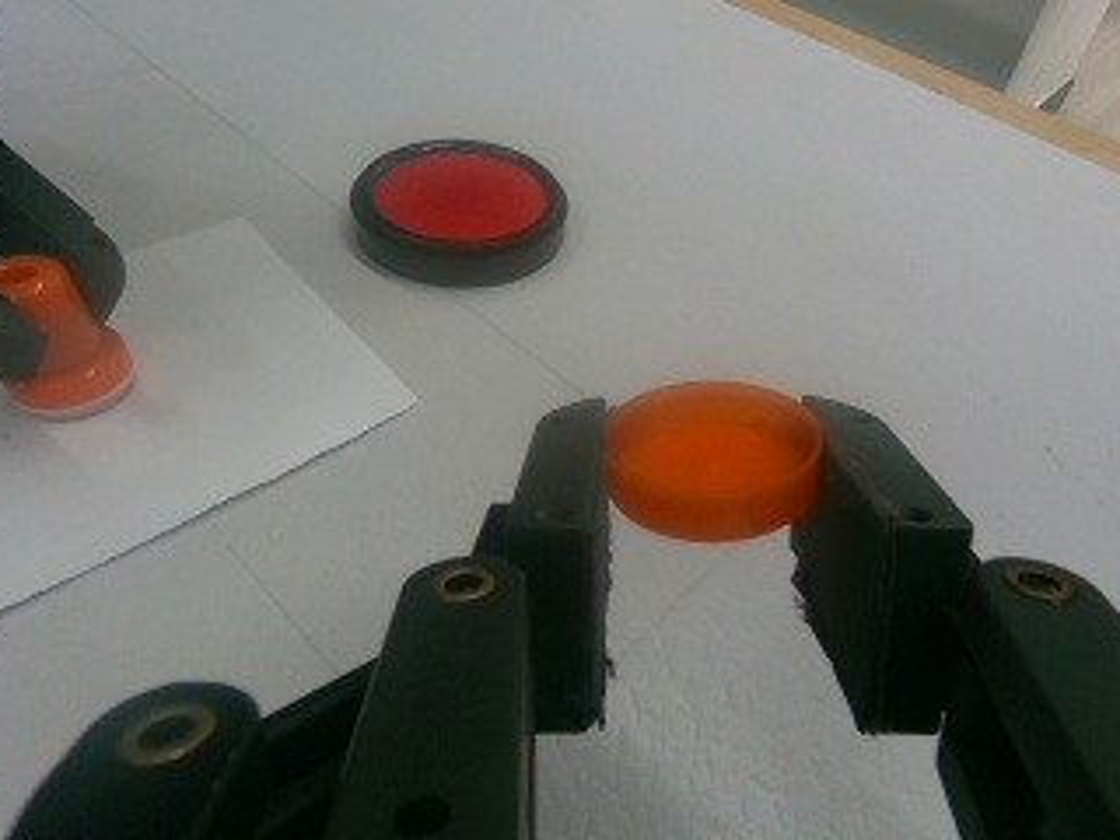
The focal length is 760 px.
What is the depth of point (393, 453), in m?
0.19
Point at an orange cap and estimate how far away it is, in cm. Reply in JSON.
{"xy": [78, 383], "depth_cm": 17.5}
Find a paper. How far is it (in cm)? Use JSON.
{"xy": [33, 498], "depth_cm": 16.4}
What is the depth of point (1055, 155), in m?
0.35
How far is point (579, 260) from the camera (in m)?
0.25
